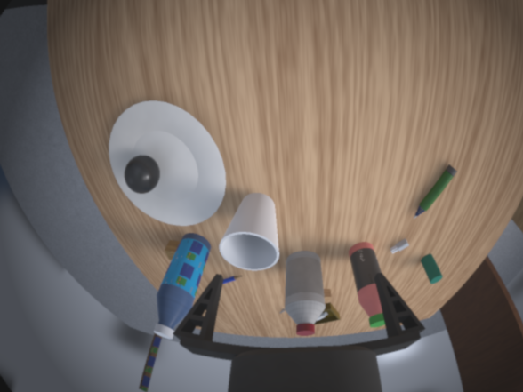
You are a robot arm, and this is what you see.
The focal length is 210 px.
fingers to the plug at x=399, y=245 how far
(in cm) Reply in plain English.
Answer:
The gap between the jaw tips and the plug at x=399, y=245 is about 31 cm.
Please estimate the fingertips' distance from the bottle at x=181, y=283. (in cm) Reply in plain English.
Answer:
From the fingertips, the distance to the bottle at x=181, y=283 comes to 24 cm.
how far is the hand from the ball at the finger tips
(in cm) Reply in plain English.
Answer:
The straight-line distance between the gripper tips and the ball is 24 cm.
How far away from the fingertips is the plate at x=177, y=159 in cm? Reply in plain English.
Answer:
The Euclidean distance from the gripper fingertips to the plate is 24 cm.
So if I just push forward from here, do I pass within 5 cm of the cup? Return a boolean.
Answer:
false
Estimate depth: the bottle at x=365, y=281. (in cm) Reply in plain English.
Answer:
The depth of the bottle at x=365, y=281 is 30 cm.
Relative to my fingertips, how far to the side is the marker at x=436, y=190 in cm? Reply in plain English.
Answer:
To line the gripper up with the marker at x=436, y=190, it needs to move 23 cm right.
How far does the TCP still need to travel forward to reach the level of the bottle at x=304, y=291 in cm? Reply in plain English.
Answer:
The forward offset of the bottle at x=304, y=291 from the gripper's fingertips along the approach axis is 9 cm.
